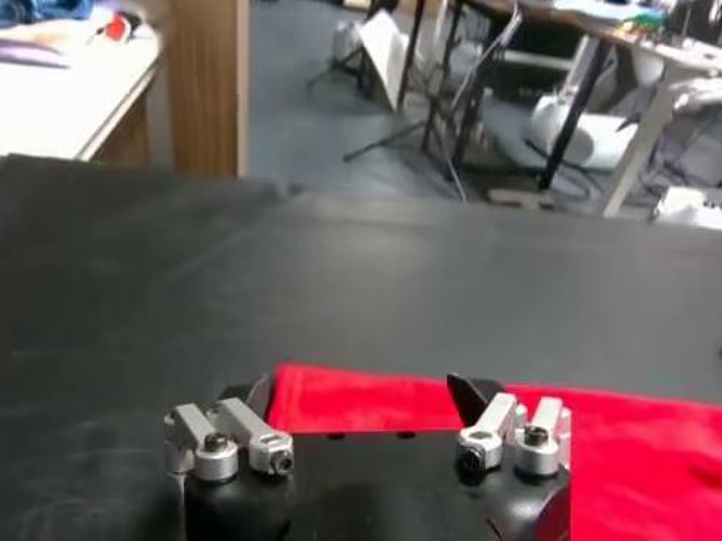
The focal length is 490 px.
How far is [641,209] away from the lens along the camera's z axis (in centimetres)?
233.6

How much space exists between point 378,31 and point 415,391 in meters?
2.97

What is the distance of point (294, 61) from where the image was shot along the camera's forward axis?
11.260ft

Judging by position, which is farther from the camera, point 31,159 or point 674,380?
point 31,159

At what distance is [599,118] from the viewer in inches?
102.67

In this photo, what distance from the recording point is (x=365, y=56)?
294.1 cm

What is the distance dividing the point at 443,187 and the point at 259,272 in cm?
199.8

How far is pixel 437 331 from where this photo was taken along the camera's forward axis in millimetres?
305

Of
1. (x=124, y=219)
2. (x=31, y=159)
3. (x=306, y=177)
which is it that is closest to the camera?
(x=124, y=219)

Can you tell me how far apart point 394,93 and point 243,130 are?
2.30 m

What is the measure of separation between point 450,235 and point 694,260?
223mm

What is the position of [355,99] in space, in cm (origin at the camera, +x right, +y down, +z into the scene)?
(-4.1, -105.6, 298.7)

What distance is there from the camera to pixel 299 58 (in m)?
3.51

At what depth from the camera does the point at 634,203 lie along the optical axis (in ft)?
7.78

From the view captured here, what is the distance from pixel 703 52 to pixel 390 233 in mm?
1490

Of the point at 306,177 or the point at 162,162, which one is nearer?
the point at 162,162

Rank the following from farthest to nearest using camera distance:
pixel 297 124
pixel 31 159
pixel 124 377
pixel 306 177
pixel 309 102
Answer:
pixel 309 102
pixel 297 124
pixel 306 177
pixel 31 159
pixel 124 377

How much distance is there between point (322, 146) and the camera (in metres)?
2.39

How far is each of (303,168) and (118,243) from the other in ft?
6.31

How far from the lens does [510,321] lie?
1.070ft

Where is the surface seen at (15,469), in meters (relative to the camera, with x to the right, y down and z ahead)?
(-0.143, 0.082, 0.192)

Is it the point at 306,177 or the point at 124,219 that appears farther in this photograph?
the point at 306,177

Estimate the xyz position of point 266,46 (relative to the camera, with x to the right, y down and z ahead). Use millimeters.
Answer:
(-715, -1690, 3615)
